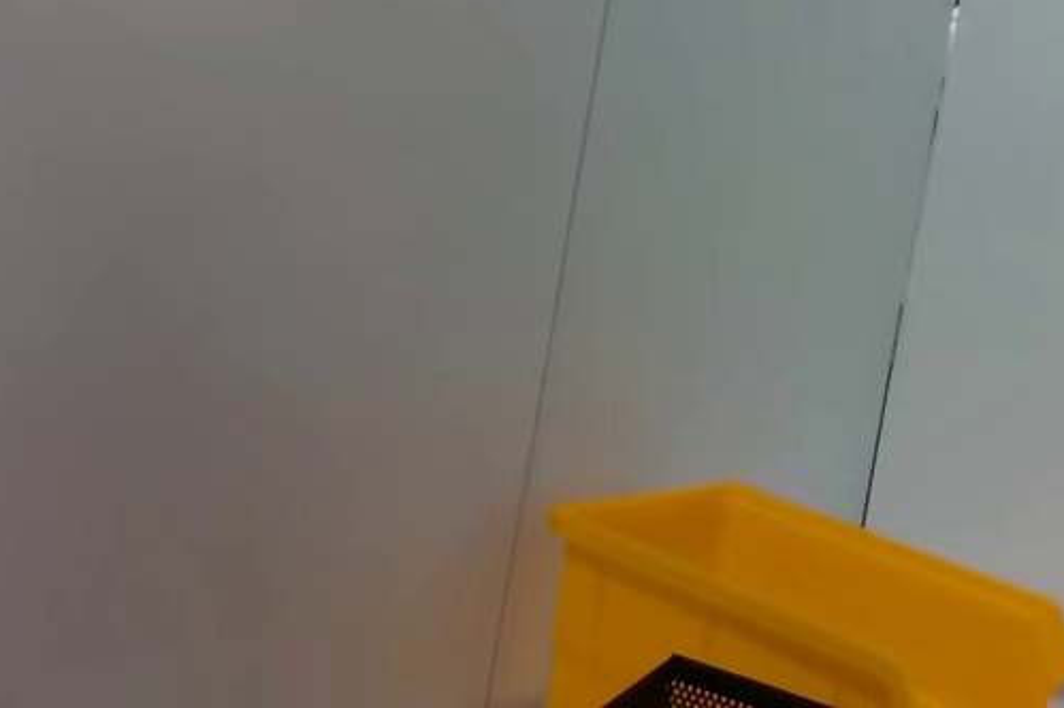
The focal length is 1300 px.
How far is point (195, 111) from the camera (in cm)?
44.0
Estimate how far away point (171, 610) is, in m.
0.463
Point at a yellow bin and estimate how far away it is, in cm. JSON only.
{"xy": [853, 642], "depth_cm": 48.3}
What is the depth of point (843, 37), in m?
0.830
